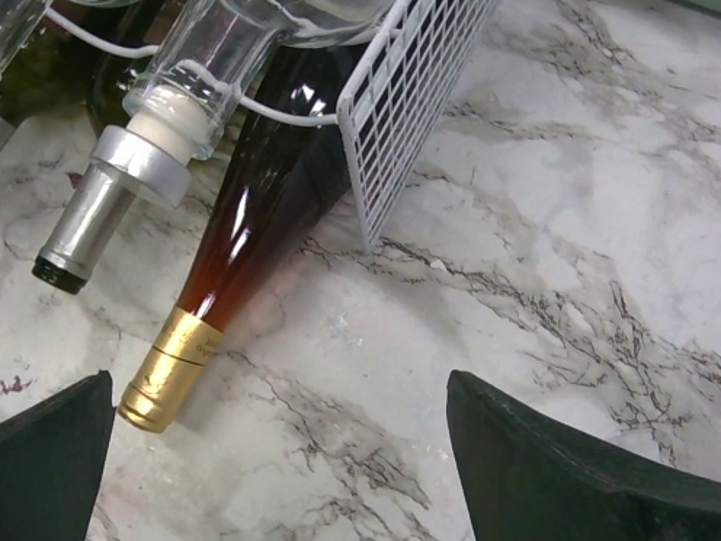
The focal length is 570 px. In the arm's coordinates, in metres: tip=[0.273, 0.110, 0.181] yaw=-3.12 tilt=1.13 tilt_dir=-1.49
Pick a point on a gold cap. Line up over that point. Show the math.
Gold cap: pixel (186, 343)
Going straight down, the gripper lands at: (332, 427)
Error right in the picture: about -0.068 m
Error up in the picture: about 0.039 m
Picture right, in the arm's axes = (cos(yaw), sin(yaw)) = (cos(-3.12), sin(-3.12)) = (-1.000, -0.022)
Picture up, in the arm's axes = (-sin(yaw), cos(yaw)) = (0.022, -1.000)
Move = error right * picture right + error up * picture up = -0.068 * (-1.000, -0.022) + 0.039 * (0.022, -1.000) = (0.069, -0.038) m
New position = tip + move = (0.273, 0.110) + (0.069, -0.038) = (0.342, 0.072) m
Distance to move = sqrt(0.069^2 + (-0.038)^2) = 0.079 m
Lined up already (within 0.02 m)? 0.079 >= 0.02, so no
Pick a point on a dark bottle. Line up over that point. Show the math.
Dark bottle: pixel (96, 210)
Going straight down, the gripper lands at: (332, 427)
Error right in the picture: about -0.118 m
Error up in the picture: about 0.113 m
Picture right, in the arm's axes = (cos(yaw), sin(yaw)) = (cos(-3.12), sin(-3.12)) = (-1.000, -0.022)
Picture up, in the arm's axes = (-sin(yaw), cos(yaw)) = (0.022, -1.000)
Move = error right * picture right + error up * picture up = -0.118 * (-1.000, -0.022) + 0.113 * (0.022, -1.000) = (0.120, -0.110) m
New position = tip + move = (0.273, 0.110) + (0.120, -0.110) = (0.393, 0.000) m
Distance to move = sqrt(0.120^2 + (-0.110)^2) = 0.163 m
Lined up already (within 0.02 m)? 0.163 >= 0.02, so no
